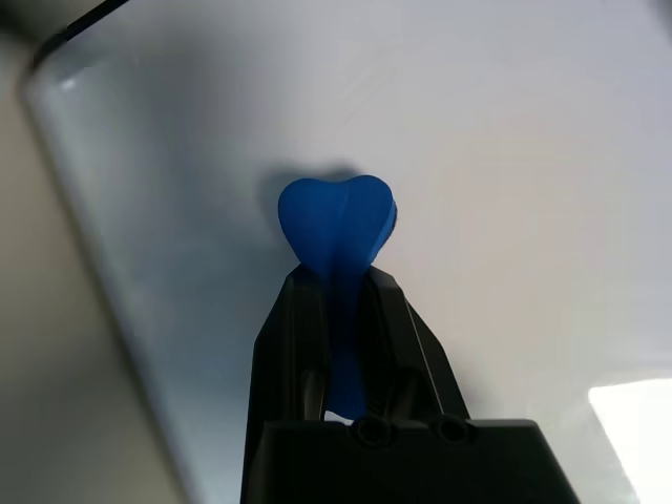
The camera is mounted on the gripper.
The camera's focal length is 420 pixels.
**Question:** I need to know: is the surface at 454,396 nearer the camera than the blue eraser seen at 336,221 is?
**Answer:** yes

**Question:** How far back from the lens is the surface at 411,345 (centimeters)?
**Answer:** 9.3 cm

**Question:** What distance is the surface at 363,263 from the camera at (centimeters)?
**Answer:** 12.6 cm

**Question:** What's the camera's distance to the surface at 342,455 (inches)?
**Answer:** 2.4 in

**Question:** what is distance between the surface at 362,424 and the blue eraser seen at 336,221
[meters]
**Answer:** 0.074 m

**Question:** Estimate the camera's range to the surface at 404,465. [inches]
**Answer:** 2.4 in

